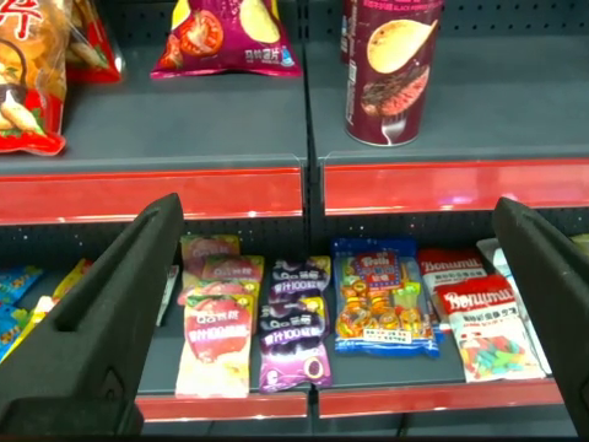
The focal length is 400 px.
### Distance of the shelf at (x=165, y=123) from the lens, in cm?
38 centimeters

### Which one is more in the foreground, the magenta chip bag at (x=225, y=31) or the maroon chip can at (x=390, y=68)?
The maroon chip can

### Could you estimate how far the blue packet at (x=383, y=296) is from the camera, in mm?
669 millimeters

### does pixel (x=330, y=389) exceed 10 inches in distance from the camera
Yep

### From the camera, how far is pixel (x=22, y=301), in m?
0.80 meters

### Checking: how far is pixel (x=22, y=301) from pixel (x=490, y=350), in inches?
34 inches

